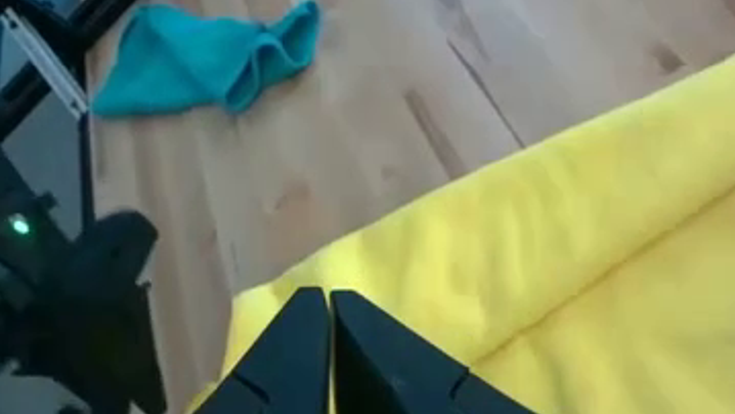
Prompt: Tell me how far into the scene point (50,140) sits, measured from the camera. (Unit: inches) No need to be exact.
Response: 30 in

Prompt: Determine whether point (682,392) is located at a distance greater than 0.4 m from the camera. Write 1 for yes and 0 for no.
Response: 0

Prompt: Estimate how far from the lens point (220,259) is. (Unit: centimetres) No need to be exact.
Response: 50 cm

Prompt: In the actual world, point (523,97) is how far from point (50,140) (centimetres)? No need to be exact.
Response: 59 cm

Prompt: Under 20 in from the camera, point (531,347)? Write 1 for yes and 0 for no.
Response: 1

